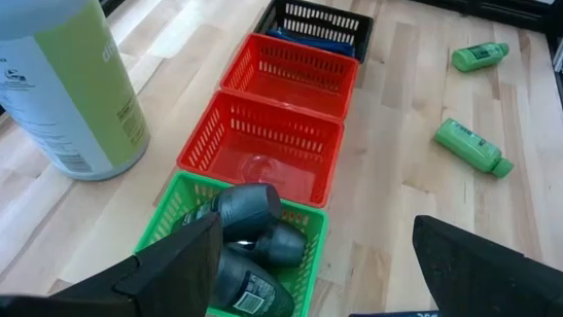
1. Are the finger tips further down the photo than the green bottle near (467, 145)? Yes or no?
yes
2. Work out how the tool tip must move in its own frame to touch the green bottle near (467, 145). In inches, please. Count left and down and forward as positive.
[-8.4, 2.3, 12.0]
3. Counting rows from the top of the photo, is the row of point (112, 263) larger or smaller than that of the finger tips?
larger
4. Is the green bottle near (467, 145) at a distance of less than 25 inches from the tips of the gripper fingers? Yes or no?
yes
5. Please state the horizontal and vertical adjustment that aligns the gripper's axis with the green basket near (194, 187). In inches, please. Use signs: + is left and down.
[4.2, 2.9]
